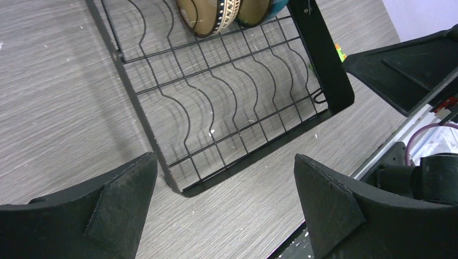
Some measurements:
[INFO] the black dish rack @ <228, 94> distance from lens (cm): 33.0
